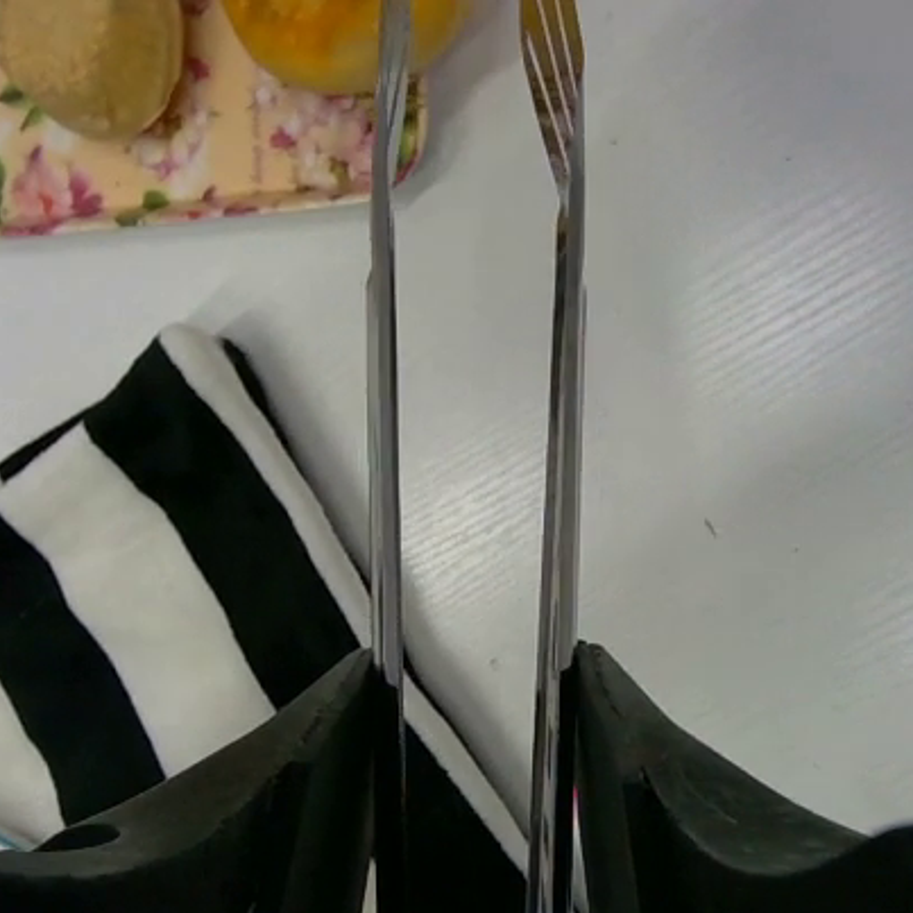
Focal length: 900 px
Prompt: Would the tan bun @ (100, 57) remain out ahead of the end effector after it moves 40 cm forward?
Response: Nope

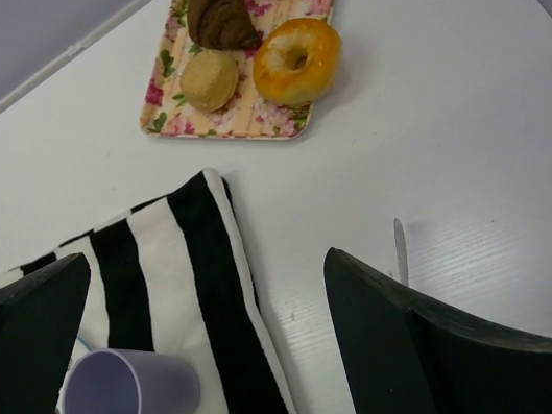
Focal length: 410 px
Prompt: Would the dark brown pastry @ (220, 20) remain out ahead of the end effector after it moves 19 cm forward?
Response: Yep

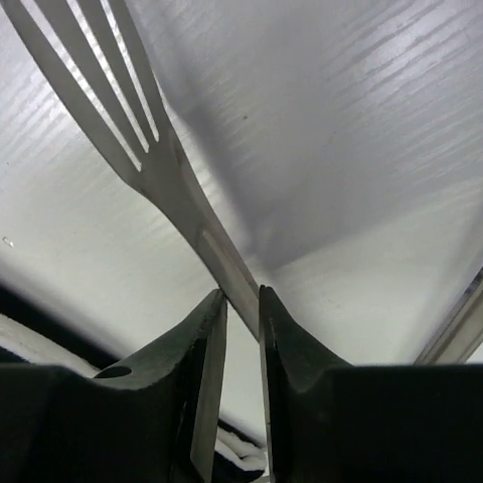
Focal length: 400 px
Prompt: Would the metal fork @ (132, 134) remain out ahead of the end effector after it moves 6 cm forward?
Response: Nope

